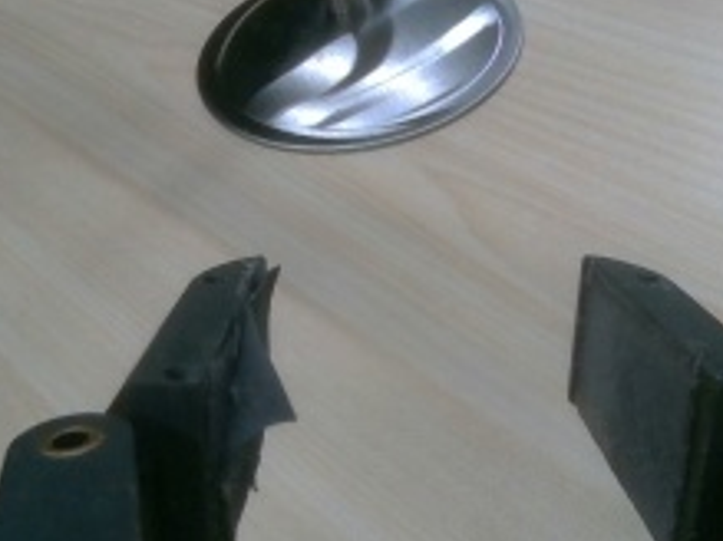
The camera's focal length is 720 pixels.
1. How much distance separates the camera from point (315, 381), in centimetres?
21.9
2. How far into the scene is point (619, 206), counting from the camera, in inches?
9.6
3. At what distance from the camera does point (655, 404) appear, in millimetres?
79
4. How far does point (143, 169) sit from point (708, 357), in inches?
10.1
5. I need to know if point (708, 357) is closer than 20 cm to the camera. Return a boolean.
true
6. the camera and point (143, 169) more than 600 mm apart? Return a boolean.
false
